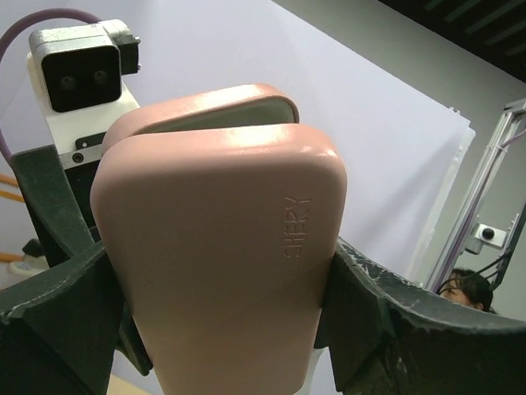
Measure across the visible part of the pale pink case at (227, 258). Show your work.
Real span ≈ 6.5 cm
Endpoints: (105, 246), (328, 268)
Span in the image = √((328 − 105)² + (268 − 246)²) = 224 px
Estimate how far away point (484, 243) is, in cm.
71.5
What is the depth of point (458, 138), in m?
0.832
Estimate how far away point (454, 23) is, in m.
1.643
